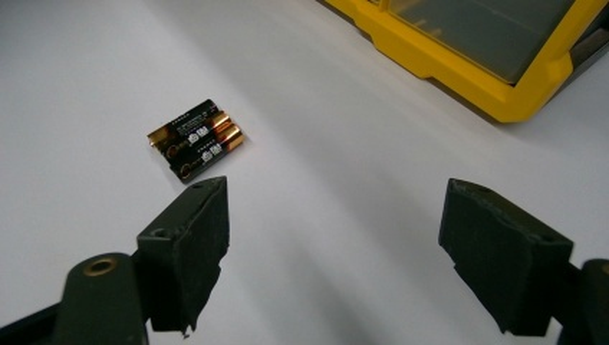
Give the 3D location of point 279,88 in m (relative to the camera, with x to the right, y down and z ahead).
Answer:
(-0.018, -0.065, 0.238)

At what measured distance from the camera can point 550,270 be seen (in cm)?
6.7

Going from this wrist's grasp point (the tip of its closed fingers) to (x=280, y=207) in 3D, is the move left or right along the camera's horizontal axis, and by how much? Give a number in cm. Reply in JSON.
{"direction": "left", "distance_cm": 2.2}

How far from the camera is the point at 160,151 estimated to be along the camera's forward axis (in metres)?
0.20

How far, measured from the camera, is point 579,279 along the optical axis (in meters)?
0.06

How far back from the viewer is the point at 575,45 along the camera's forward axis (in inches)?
6.66

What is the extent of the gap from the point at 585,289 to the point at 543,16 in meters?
0.16

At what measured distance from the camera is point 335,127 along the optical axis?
21.6cm

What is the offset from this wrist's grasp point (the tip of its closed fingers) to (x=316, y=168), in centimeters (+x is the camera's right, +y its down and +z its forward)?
(-0.1, -1.1, 8.6)

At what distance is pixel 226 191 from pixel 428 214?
127 mm

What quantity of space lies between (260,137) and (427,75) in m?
0.13

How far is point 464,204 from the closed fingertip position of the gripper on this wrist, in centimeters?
4.4

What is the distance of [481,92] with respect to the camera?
0.20 meters

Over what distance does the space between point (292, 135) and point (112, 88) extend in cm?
15.3

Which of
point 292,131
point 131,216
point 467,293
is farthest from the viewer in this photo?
point 292,131

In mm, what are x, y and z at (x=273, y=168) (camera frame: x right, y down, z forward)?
(-19, -3, 200)

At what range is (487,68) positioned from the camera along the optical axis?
0.20 metres

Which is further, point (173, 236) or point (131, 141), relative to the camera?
point (131, 141)

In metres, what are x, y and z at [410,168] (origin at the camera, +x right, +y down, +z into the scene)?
(0.067, -0.003, 0.196)

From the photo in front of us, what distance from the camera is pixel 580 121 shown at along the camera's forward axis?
212 millimetres

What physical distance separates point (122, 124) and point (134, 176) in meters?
0.05

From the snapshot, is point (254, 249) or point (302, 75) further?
point (302, 75)

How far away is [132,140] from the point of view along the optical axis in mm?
216

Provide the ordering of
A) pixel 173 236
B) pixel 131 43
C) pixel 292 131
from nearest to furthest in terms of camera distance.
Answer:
pixel 173 236 → pixel 292 131 → pixel 131 43

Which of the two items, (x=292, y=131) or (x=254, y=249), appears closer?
(x=254, y=249)

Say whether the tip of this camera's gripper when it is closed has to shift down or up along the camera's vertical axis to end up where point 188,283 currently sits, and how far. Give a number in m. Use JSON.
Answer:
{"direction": "down", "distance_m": 0.017}

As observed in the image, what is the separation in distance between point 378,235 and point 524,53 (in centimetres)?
13.6
